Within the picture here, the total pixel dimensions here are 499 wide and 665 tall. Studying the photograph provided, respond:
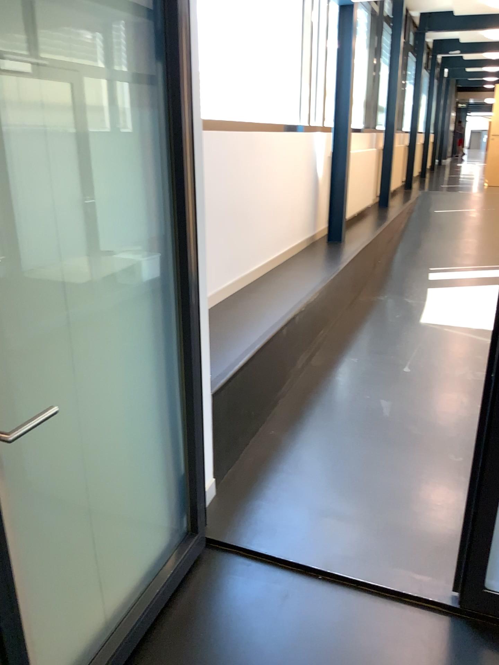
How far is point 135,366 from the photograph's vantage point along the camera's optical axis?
5.78ft

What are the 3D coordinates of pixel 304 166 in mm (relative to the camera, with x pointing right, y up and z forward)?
(500, 1427, 4977)

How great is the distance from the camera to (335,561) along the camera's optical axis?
2.09m

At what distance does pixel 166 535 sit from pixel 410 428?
1531 mm

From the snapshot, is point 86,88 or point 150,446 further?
point 150,446

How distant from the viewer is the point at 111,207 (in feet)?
5.08

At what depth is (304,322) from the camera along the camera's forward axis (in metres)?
3.83

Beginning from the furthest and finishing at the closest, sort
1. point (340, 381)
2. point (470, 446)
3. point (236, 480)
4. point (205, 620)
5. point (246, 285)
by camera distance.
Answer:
1. point (246, 285)
2. point (340, 381)
3. point (470, 446)
4. point (236, 480)
5. point (205, 620)

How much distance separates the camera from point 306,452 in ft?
9.19

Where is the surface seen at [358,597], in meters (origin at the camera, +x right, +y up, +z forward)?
(0.39, -0.96, 1.96)

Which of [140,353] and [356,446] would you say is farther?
[356,446]

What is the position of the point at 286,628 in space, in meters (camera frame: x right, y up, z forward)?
(0.12, -1.01, 1.84)

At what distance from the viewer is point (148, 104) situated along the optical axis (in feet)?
5.25

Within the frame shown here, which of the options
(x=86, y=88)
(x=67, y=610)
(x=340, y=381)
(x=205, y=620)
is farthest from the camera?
(x=340, y=381)

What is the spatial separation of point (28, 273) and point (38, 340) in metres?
0.17

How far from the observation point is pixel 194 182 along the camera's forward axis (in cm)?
201

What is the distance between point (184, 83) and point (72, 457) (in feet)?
3.72

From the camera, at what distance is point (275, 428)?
119 inches

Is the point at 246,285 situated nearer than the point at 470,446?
No

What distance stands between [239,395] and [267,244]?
6.64ft

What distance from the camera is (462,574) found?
187 cm

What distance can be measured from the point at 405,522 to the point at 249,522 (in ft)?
2.10

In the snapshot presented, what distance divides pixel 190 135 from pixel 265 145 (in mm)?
2567
